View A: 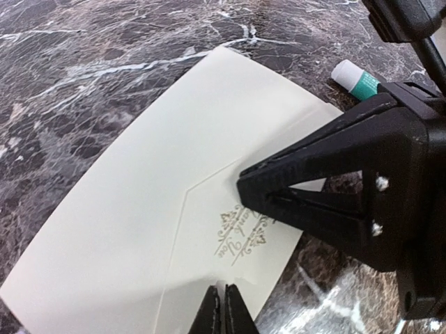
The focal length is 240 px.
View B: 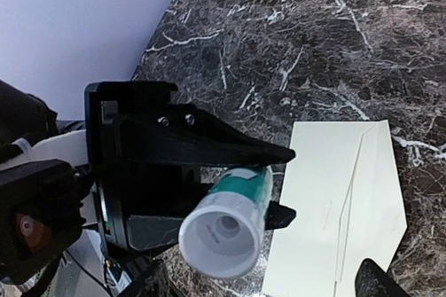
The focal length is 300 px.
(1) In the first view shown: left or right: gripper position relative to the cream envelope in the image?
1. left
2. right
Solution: 2
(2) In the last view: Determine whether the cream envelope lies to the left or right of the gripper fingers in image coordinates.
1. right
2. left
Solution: 1
